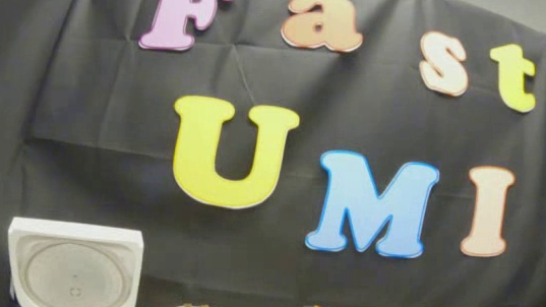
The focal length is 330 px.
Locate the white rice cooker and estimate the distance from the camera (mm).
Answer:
(66, 306), 517 mm

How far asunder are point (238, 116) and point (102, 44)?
2.066ft

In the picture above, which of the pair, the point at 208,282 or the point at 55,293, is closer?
the point at 55,293

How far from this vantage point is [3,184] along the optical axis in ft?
2.612

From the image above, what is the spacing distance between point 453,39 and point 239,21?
0.769 metres

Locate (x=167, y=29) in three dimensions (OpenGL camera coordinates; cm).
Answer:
(-36.3, 50.8, -103.9)

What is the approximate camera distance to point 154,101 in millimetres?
989

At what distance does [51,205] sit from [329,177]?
92.9 centimetres

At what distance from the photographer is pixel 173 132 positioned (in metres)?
0.968

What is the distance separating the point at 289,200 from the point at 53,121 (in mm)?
873

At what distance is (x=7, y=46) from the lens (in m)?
0.755

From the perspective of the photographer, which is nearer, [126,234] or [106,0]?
[126,234]

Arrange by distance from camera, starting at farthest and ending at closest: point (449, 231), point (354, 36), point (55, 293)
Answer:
1. point (354, 36)
2. point (449, 231)
3. point (55, 293)

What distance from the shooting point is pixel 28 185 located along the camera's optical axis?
906mm

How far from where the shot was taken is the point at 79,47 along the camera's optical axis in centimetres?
102.7

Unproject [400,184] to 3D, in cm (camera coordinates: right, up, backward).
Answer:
(38.2, -10.0, -91.3)

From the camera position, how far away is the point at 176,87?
99.7cm

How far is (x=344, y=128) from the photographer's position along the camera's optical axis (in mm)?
953
